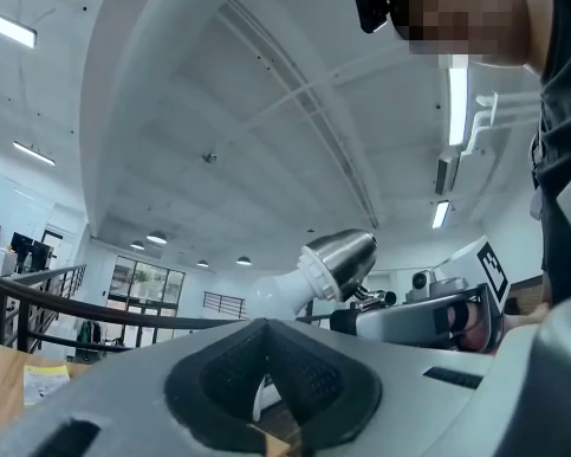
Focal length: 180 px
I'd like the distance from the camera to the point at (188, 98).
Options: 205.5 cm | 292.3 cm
205.5 cm
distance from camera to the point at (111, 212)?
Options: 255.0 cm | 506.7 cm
506.7 cm
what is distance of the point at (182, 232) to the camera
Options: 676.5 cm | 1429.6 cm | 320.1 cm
676.5 cm
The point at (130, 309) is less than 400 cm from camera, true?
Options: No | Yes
No
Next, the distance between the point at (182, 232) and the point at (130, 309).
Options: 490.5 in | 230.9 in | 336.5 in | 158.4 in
158.4 in
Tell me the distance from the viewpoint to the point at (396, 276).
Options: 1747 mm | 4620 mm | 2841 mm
4620 mm
